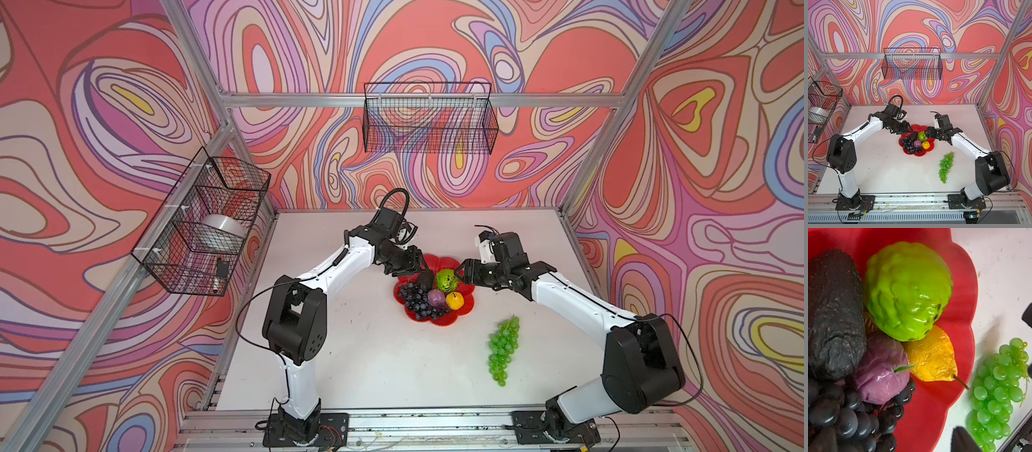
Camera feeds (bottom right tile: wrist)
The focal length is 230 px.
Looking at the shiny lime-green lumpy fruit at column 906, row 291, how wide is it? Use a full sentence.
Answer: The shiny lime-green lumpy fruit at column 906, row 291 has a width of 6.9 cm.
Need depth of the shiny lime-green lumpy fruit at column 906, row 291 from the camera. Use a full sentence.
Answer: Seen from the camera, the shiny lime-green lumpy fruit at column 906, row 291 lies at a depth of 17.2 cm.
